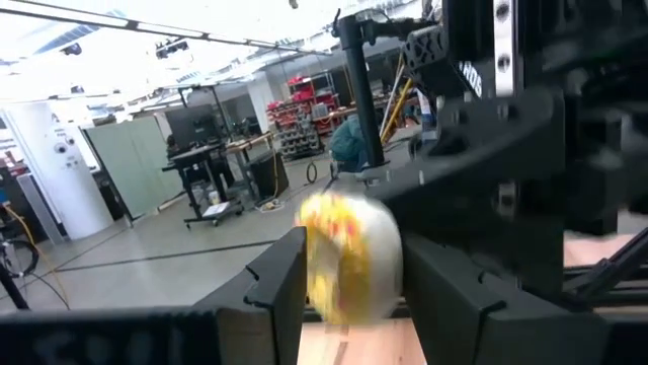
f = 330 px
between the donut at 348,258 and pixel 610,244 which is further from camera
Pixel 610,244 is more distant.

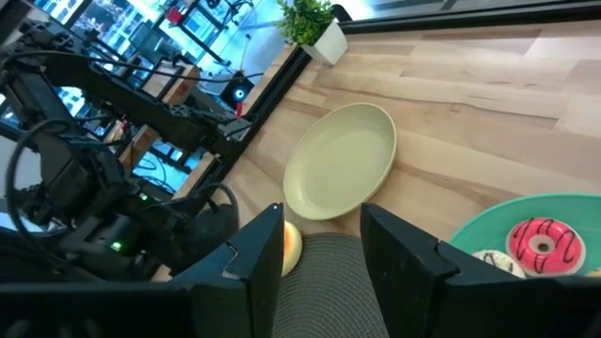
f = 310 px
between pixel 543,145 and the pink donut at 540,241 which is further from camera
Pixel 543,145 is more distant.

